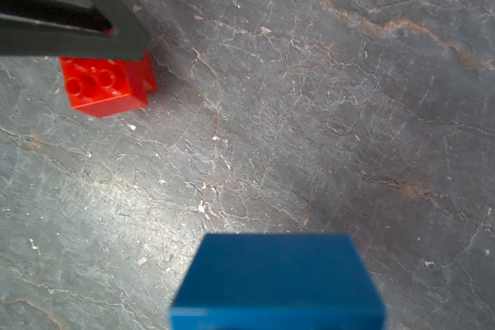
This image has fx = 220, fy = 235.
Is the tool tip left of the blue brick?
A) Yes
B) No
A
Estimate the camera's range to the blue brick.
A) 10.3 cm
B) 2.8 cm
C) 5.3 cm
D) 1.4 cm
C
